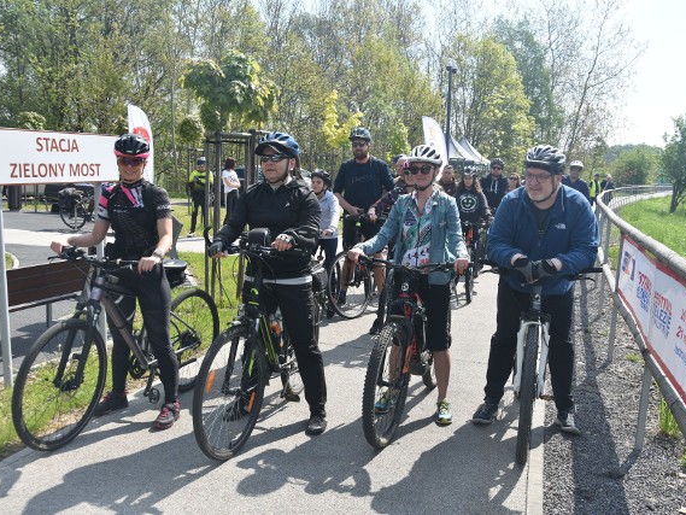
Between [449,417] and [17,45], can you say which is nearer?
[449,417]

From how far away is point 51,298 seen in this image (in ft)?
20.8

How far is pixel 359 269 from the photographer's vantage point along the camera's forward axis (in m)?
8.45

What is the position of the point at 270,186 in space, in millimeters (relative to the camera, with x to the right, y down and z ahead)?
(-508, -499, 4421)

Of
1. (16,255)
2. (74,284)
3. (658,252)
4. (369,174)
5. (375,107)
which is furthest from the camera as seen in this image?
(375,107)

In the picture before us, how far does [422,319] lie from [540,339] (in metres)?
0.87

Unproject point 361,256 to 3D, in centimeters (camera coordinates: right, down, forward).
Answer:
(13, -1, 454)

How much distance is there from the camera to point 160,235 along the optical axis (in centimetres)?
442

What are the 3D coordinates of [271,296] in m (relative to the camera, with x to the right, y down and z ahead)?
(-0.50, 0.27, 4.47)

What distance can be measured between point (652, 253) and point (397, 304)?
174 centimetres

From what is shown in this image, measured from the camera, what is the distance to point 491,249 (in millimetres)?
4508

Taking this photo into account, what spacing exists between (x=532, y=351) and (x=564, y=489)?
86cm

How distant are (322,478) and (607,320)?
6049 mm

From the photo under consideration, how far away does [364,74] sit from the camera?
43925 millimetres

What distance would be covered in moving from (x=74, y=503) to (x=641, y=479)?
11.3 feet

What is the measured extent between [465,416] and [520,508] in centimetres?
139

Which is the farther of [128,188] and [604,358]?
[604,358]

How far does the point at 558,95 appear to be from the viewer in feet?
189

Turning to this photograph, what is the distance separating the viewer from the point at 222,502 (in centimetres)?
356

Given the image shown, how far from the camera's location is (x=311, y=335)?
449 cm

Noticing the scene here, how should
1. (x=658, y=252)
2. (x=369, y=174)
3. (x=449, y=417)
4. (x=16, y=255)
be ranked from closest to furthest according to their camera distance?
(x=658, y=252)
(x=449, y=417)
(x=369, y=174)
(x=16, y=255)

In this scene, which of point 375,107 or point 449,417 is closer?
point 449,417

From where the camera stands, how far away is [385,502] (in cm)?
364
